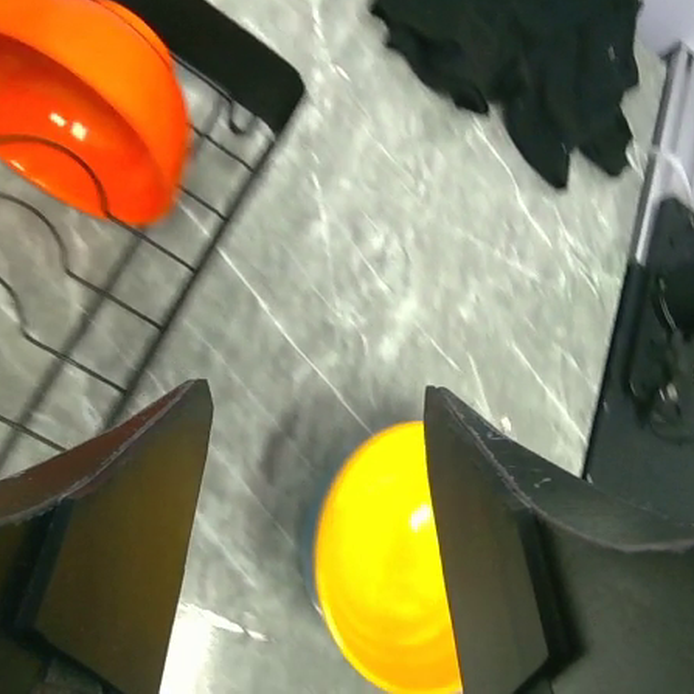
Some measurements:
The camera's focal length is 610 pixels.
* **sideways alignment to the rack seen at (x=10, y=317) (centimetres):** left: 16
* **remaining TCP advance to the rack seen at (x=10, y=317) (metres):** 0.10
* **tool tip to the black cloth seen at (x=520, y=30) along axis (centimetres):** 41
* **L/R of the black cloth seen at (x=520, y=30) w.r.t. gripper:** right
